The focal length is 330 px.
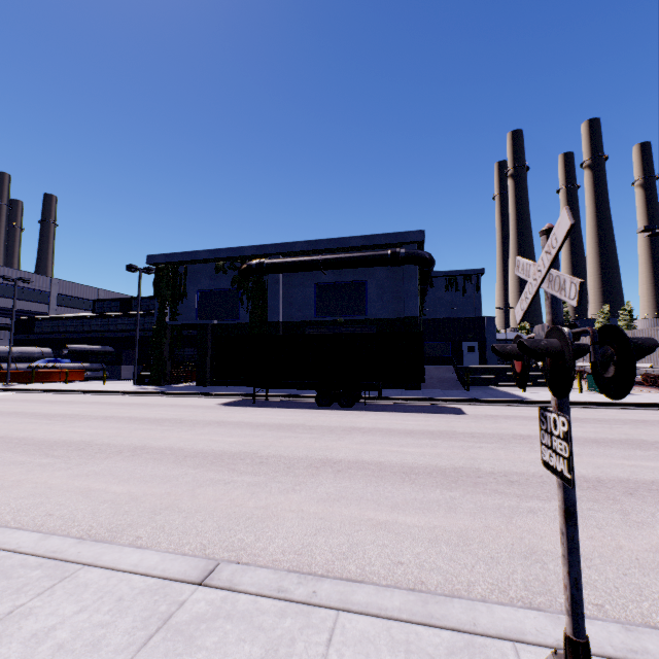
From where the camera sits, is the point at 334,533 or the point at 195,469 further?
the point at 195,469

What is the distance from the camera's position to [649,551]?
12.7 feet

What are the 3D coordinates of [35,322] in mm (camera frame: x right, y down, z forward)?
(-38169, -869, 42781)

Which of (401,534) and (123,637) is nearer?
(123,637)

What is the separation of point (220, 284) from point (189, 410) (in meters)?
13.8

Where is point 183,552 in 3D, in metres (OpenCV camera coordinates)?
(-1.71, 2.62, 3.87)

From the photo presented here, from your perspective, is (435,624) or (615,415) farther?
(615,415)

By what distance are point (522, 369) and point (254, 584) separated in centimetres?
289

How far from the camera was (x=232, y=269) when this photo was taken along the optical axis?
26312mm

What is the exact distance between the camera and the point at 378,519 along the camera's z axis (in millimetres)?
4660

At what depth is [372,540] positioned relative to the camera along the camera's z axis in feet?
13.5

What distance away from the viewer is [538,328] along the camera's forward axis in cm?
231

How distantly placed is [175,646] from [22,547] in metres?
2.47

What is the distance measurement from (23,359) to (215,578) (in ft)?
154

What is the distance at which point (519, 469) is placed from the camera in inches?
268

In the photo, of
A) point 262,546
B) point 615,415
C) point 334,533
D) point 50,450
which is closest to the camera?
point 262,546

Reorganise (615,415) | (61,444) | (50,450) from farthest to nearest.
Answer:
1. (615,415)
2. (61,444)
3. (50,450)

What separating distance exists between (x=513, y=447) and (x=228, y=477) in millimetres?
7035

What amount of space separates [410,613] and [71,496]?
5.73m

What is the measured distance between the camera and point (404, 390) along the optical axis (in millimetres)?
21625

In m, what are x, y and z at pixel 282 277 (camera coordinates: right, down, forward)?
(-3.59, -3.99, 25.27)

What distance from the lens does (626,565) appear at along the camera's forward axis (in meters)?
3.60

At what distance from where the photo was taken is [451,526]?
14.6 ft
